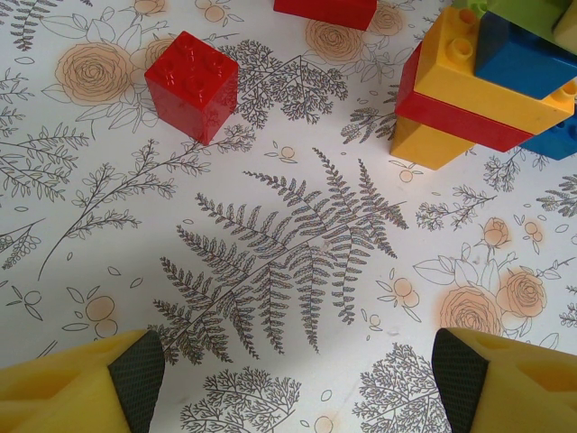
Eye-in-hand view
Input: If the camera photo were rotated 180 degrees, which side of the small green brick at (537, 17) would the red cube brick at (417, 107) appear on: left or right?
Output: right
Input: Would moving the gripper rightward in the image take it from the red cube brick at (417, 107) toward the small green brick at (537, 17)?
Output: yes
